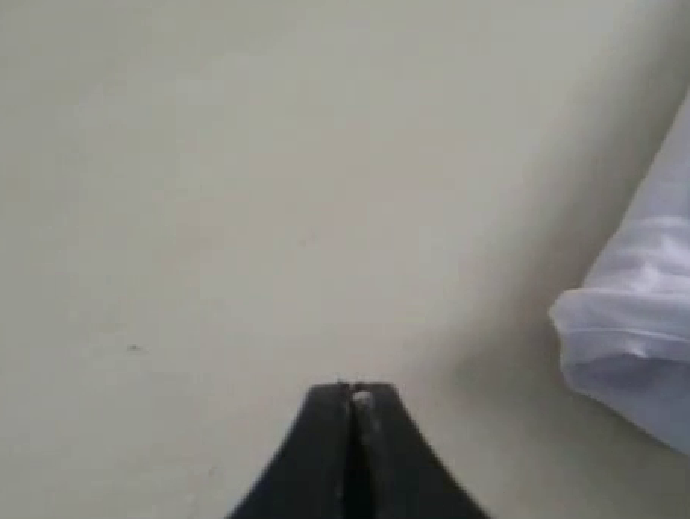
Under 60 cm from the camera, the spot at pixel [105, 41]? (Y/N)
Y

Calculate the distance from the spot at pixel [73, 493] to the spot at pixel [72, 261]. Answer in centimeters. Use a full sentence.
The spot at pixel [72, 261] lies at a distance from the spot at pixel [73, 493] of about 9.5 cm.

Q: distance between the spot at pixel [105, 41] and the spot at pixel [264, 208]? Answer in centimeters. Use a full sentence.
A straight line from the spot at pixel [105, 41] to the spot at pixel [264, 208] would be 11.4 cm long.

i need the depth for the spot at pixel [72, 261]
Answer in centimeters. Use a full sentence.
Measured from the camera, the spot at pixel [72, 261] is 32.3 cm away.

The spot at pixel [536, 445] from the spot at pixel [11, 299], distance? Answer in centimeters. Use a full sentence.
Taking depth into account, the spot at pixel [536, 445] and the spot at pixel [11, 299] are 22.5 cm apart.

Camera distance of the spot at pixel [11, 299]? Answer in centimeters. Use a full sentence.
The camera is separated from the spot at pixel [11, 299] by 32.0 cm.

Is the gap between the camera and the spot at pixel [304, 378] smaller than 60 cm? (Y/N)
Y

